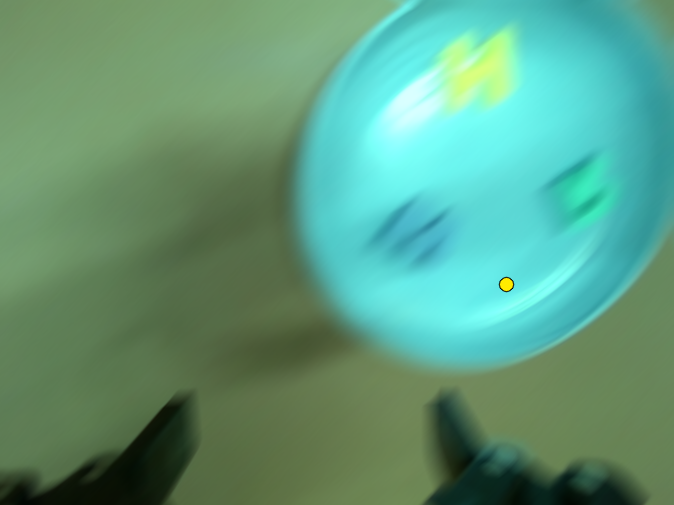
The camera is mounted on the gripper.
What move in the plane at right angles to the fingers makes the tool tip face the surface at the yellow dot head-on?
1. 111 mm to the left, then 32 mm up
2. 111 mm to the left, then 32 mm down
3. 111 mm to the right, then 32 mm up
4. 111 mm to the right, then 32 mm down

3

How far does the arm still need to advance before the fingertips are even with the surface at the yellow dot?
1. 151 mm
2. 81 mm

2

